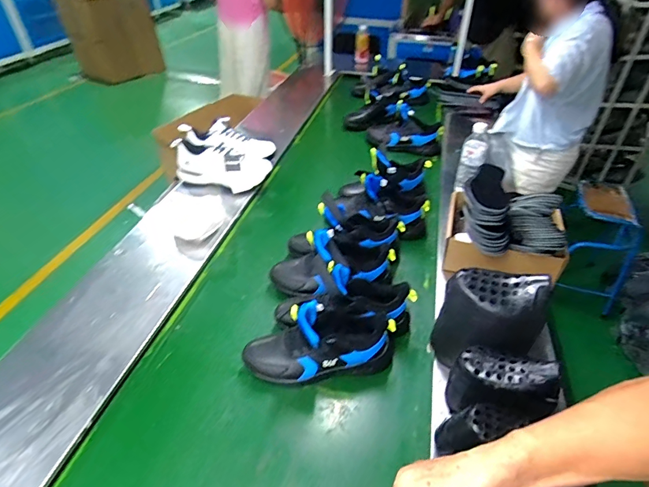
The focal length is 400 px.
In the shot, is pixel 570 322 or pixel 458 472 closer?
pixel 458 472

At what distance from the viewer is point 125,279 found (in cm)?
95.9

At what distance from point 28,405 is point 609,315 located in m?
2.046

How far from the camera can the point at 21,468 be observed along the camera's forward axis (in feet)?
2.097

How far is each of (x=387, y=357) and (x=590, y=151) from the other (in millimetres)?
2218

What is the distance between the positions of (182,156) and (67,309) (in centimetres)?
58.0

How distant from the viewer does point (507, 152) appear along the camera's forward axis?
1663mm

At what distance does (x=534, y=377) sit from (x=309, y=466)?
0.403 metres

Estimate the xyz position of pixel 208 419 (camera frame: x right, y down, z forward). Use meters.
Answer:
(-0.206, 0.314, 0.714)

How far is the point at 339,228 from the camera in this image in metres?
0.977

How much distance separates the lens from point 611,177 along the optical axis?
7.114 ft

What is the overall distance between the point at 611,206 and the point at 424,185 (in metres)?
0.958

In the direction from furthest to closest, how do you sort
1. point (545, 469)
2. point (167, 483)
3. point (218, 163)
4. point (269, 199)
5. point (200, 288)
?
point (269, 199) → point (218, 163) → point (200, 288) → point (167, 483) → point (545, 469)

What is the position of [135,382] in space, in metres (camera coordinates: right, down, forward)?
(-0.349, 0.258, 0.756)

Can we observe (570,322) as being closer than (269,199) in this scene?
No

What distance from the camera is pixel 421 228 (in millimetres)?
1107

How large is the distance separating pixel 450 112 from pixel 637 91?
83.2cm

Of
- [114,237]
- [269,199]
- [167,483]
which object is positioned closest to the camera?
[167,483]

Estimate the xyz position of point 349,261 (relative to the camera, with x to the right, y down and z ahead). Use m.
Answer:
(0.056, 0.042, 0.884)

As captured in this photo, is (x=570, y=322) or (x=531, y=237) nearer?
(x=531, y=237)

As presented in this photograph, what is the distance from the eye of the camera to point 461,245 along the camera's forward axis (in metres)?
0.956

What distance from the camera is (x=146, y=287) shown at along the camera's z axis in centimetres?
94.1

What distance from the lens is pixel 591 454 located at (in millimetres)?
322
